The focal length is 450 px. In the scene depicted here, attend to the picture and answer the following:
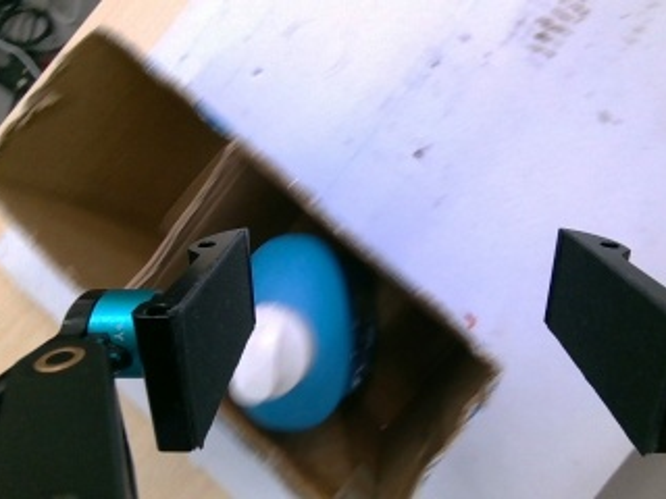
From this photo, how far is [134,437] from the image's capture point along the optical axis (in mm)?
377

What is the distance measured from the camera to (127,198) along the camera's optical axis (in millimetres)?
330

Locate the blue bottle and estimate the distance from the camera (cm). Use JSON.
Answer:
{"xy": [300, 333], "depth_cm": 16.4}

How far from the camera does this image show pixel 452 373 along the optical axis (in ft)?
0.898

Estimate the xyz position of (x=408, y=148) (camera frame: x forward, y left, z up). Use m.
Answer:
(0.358, -0.061, 0.081)

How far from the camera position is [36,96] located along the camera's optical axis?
229 mm

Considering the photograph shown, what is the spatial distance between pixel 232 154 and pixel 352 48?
0.701 ft

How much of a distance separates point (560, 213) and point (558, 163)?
3.9 centimetres

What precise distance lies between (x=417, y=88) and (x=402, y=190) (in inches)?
3.34

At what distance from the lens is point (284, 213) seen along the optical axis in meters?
0.312

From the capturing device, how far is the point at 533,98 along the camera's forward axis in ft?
1.126

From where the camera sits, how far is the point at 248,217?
268 millimetres

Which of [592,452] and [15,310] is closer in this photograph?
[592,452]

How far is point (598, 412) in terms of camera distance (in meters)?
0.315

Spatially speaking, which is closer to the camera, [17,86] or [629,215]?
[629,215]

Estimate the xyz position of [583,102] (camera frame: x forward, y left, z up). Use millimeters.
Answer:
(336, -194, 114)

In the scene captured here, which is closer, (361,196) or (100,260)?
(100,260)

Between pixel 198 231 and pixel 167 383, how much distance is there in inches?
6.45
